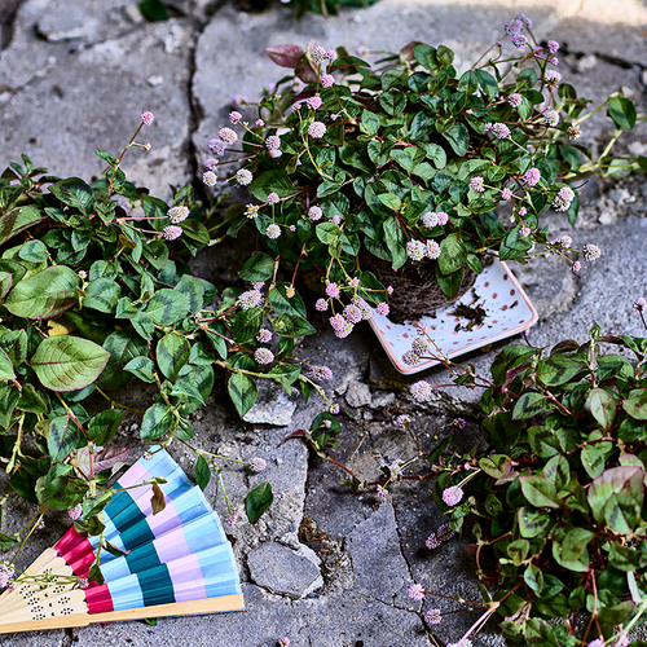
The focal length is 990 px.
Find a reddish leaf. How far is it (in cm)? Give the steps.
Position in the image: (285, 54)
Opposite edges: (264, 51), (300, 57)
Size in the image = sqrt((300 - 264)**2 + (57 - 51)**2) = 36 px
Physical size ~ 3.2 cm
Depth = focal length * physical size / size in the image = 990 * 3.2 / 36 = 88.0 cm
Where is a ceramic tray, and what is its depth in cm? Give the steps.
Position in the image: (467, 326)
Opposite edges: (384, 350), (527, 296)
Size in the image = sqrt((527 - 384)**2 + (350 - 296)**2) = 153 px
Physical size ~ 13.5 cm
Depth = focal length * physical size / size in the image = 990 * 13.5 / 153 = 87.4 cm
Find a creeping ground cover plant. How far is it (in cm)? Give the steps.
Position in the image: (410, 171)
Opposite edges: (208, 183), (632, 124)
Size in the image = sqrt((632 - 208)**2 + (183 - 124)**2) = 428 px
Physical size ~ 34.7 cm
Depth = focal length * physical size / size in the image = 990 * 34.7 / 428 = 80.3 cm
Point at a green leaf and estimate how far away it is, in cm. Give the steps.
Position in the image: (69, 362)
Opposite edges: (31, 364), (109, 357)
Size in the image = sqrt((109 - 31)**2 + (364 - 357)**2) = 78 px
Physical size ~ 5.8 cm
Depth = focal length * physical size / size in the image = 990 * 5.8 / 78 = 73.6 cm
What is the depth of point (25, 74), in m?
1.083
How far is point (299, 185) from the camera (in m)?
0.818
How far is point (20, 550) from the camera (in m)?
0.788
